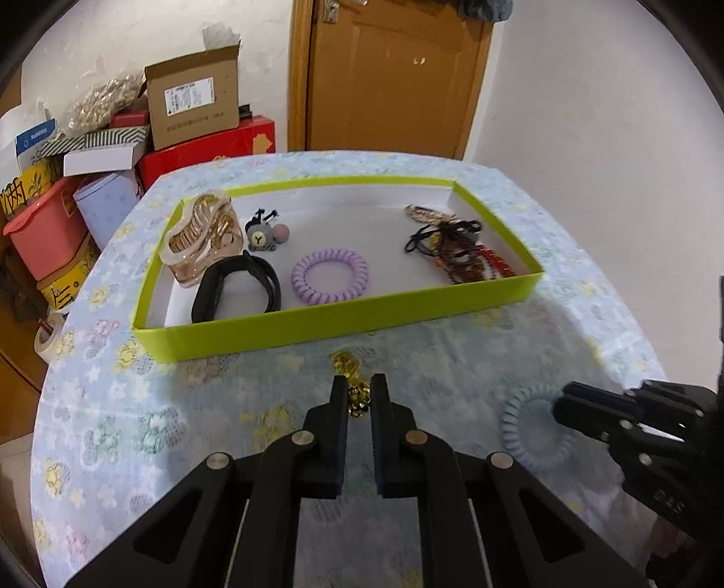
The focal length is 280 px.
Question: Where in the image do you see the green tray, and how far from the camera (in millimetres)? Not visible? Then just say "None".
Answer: <326, 324>, 147 millimetres

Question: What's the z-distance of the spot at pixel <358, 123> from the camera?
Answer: Roughly 858 millimetres from the viewpoint.

